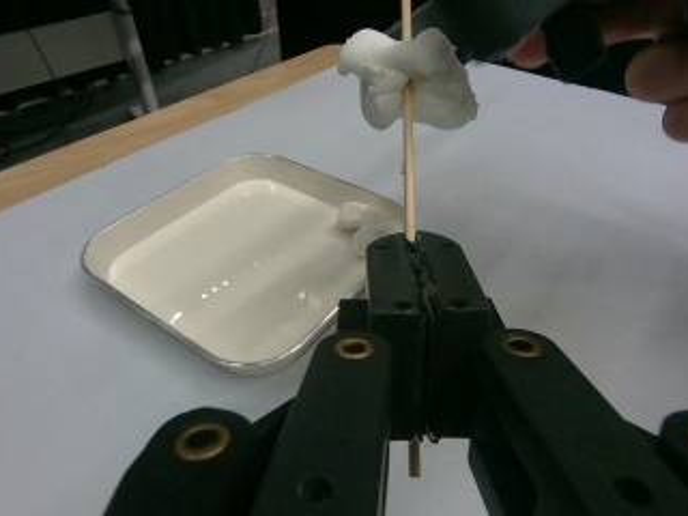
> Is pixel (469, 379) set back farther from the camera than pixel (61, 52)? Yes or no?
no
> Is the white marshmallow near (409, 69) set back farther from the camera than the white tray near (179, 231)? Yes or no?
no
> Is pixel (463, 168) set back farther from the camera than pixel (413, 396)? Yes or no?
yes
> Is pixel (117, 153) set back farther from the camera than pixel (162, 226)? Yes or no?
yes
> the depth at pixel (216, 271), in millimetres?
279
